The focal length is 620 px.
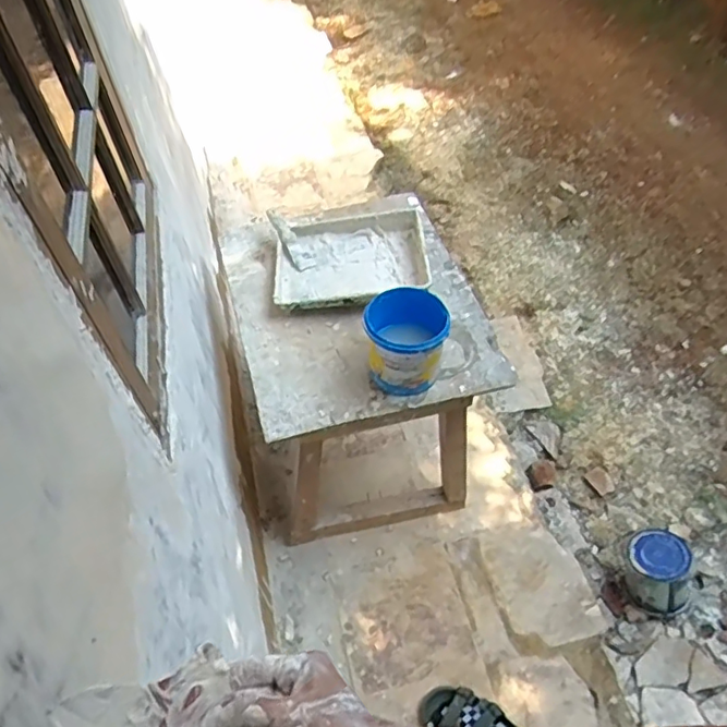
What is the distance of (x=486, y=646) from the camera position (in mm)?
1467

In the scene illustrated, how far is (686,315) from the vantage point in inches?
91.83

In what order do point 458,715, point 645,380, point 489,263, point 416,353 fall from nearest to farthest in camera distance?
point 416,353, point 458,715, point 645,380, point 489,263

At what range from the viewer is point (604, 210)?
2.701 m

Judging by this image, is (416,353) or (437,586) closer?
(416,353)

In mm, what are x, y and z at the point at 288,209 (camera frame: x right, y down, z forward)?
(-307, -628, 2540)

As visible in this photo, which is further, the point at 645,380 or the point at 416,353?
the point at 645,380

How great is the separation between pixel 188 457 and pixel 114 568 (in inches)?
16.12

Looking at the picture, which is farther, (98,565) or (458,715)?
(458,715)

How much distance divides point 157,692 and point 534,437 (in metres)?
1.727

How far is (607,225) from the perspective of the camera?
2670mm

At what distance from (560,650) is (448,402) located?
0.667 meters

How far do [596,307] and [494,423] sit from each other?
0.809 meters

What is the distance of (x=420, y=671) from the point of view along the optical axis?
1.424 meters

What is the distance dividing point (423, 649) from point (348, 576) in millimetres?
250

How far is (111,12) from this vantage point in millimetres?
1266

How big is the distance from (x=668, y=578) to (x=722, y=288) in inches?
54.55

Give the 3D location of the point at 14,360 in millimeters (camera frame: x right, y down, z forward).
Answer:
(-266, -3, 475)

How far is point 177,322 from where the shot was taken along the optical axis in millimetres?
1158

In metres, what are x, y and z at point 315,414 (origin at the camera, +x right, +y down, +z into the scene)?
(-0.096, 0.102, 1.242)

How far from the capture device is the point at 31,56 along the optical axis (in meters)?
0.830

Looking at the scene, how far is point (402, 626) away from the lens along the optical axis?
1.492 meters

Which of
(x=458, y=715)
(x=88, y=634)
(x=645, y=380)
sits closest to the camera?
(x=88, y=634)
